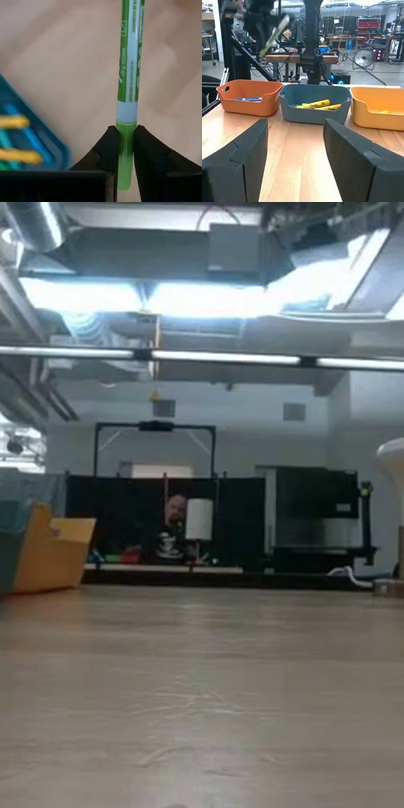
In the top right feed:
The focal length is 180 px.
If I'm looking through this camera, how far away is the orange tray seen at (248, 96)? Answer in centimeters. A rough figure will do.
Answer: 69 cm
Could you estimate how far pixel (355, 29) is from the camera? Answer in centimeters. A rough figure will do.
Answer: 385 cm
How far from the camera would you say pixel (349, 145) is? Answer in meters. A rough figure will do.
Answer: 0.08 m
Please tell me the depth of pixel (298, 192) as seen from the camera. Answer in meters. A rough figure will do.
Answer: 0.31 m
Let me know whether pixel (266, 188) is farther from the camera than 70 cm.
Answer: no
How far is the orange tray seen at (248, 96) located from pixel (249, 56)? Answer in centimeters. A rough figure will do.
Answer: 18 cm
